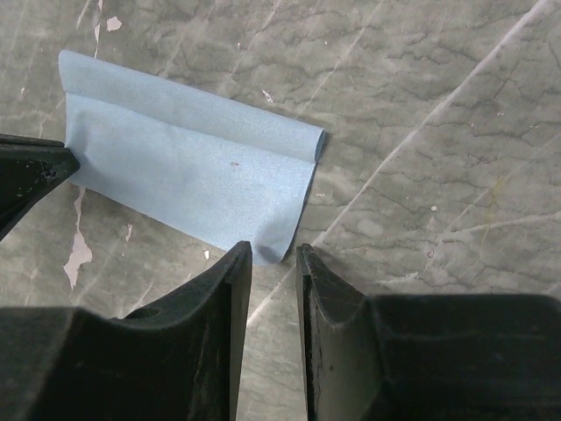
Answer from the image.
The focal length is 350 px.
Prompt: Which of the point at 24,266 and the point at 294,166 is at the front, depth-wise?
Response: From the camera's viewpoint, the closer of the point at 24,266 and the point at 294,166 is the point at 294,166.

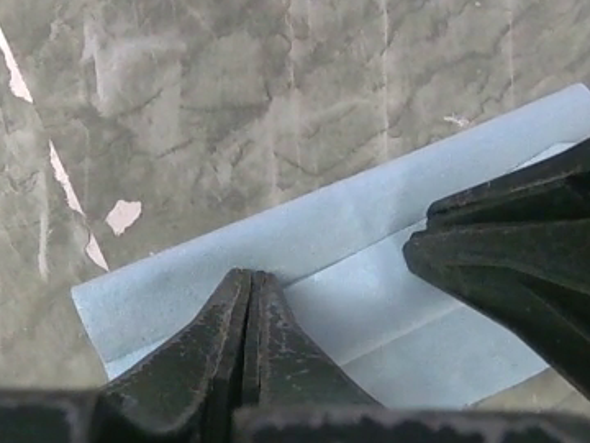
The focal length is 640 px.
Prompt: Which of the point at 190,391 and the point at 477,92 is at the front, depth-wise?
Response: From the camera's viewpoint, the closer of the point at 190,391 and the point at 477,92 is the point at 190,391.

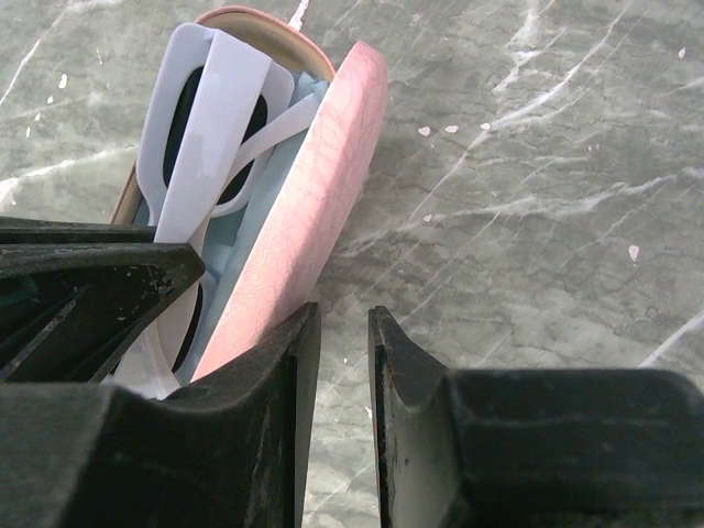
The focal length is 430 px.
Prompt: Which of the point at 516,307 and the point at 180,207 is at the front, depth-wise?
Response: From the camera's viewpoint, the closer of the point at 516,307 and the point at 180,207 is the point at 180,207.

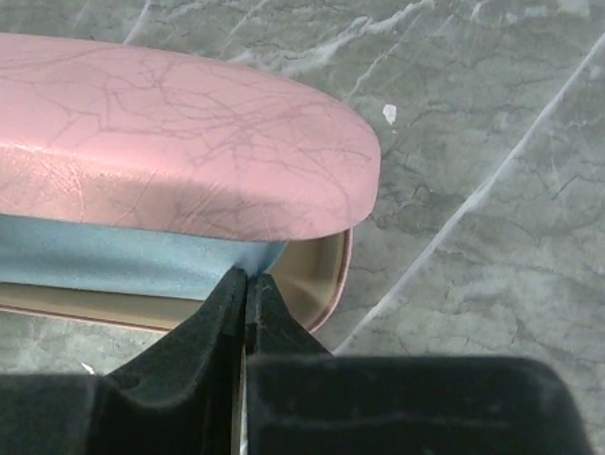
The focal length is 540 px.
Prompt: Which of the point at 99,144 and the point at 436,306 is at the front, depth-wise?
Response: From the camera's viewpoint, the closer of the point at 99,144 and the point at 436,306 is the point at 99,144.

